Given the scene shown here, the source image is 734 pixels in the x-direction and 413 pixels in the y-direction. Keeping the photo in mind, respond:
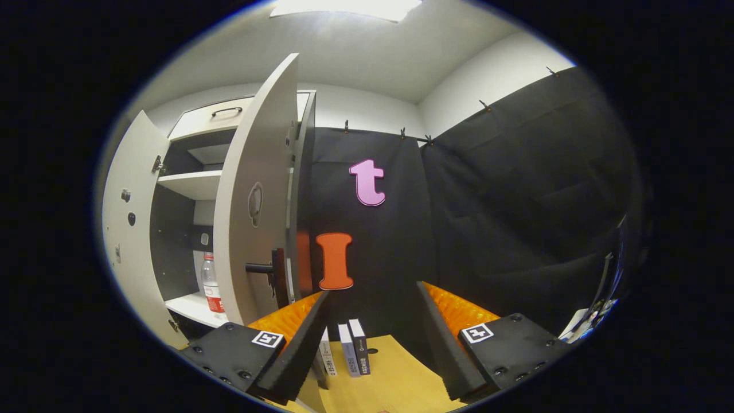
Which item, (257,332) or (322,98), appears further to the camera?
(322,98)

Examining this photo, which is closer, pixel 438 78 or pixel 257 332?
pixel 257 332

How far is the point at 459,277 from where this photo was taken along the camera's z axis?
2.495ft

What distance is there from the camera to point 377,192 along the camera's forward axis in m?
0.90

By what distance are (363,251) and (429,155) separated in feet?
2.42

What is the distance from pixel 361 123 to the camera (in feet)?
4.56

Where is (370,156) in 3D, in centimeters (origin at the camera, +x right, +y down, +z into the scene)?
(1.0, -32.7, 93.9)

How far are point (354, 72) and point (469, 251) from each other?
6.407 ft

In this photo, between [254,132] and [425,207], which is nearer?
[254,132]

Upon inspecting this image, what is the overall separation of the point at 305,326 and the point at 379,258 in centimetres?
77.2

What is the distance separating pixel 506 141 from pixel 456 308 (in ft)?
2.69

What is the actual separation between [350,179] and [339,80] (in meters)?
1.44

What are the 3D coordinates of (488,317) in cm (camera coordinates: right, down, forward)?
(7.0, 7.0, 7.2)

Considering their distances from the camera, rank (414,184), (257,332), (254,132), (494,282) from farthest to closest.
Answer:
(414,184)
(494,282)
(254,132)
(257,332)

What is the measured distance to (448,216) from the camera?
0.86m

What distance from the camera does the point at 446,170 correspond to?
2.945 ft

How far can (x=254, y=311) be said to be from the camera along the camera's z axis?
0.420ft

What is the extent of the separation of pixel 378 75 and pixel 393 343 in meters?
2.42

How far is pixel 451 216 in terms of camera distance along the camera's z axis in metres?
0.85

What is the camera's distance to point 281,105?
0.22 meters

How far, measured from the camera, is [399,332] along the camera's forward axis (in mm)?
794

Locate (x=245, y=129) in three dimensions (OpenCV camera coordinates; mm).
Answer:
(-119, -90, 131)

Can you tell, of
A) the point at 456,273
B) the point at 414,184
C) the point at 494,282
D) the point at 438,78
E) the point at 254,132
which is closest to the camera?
the point at 254,132
